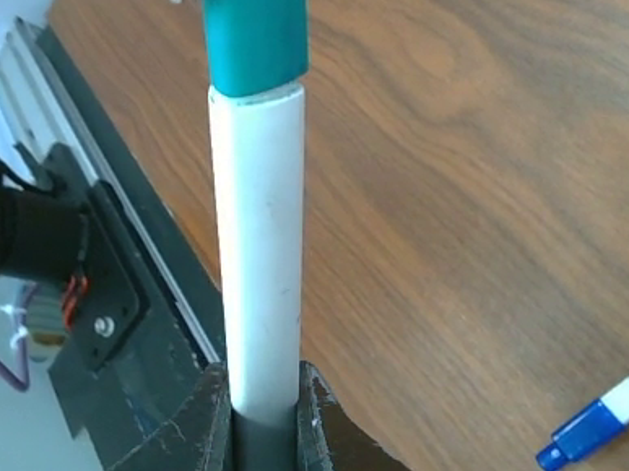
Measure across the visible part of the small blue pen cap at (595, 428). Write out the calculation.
Actual size ≈ 1.4 cm
Opposite edges: (582, 409), (605, 442)
Size in pixels = √((605 − 582)² + (442 − 409)²) = 40 px
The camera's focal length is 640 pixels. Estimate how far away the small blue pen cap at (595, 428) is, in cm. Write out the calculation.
Depth = focal length × actual size / size in pixels = 640 × 1.4 / 40 = 22.4 cm
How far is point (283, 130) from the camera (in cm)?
8.3
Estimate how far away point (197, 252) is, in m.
0.40
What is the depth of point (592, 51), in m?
0.26
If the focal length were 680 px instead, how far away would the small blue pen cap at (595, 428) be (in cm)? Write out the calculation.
Depth = focal length × actual size / size in pixels = 680 × 1.4 / 40 = 23.8 cm
